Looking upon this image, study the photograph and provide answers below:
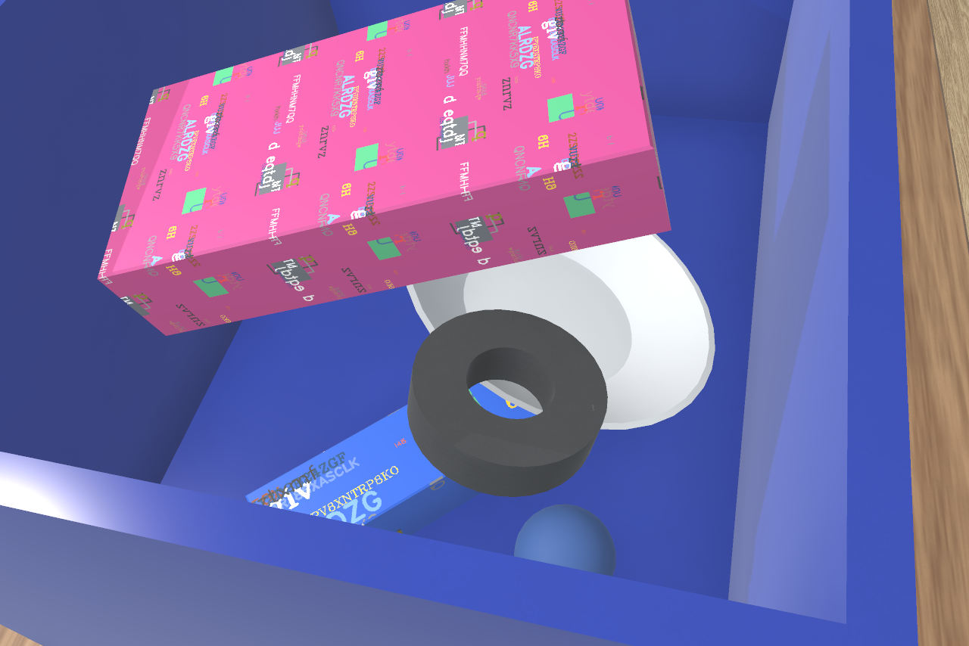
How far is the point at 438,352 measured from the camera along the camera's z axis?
0.298 metres

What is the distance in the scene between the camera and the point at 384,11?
0.524 metres

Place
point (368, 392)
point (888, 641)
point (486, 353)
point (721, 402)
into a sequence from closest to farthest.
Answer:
point (888, 641)
point (486, 353)
point (721, 402)
point (368, 392)

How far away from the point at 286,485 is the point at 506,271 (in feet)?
0.458

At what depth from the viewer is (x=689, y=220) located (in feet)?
1.582

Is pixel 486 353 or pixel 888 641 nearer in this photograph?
pixel 888 641

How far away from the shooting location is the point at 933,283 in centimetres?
44.1

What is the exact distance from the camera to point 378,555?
157 mm

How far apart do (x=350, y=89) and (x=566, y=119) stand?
0.259ft

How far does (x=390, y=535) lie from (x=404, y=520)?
0.726 ft

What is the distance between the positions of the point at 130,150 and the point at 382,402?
0.170 meters

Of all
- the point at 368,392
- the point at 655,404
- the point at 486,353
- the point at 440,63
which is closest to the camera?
the point at 440,63

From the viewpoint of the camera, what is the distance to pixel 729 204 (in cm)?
48.6

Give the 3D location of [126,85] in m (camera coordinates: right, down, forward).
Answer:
(-0.154, -0.102, 0.358)

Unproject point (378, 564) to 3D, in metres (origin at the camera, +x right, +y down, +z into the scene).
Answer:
(-0.020, 0.045, 0.156)

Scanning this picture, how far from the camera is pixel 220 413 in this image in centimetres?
44.1

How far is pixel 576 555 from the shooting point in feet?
1.090

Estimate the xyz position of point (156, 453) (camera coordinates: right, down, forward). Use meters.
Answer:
(-0.163, 0.065, 0.414)

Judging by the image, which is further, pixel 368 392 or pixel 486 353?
pixel 368 392

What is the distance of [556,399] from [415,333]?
0.177 meters

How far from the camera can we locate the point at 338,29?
1.786 ft

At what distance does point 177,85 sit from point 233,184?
0.067m

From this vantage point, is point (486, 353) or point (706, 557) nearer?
point (486, 353)
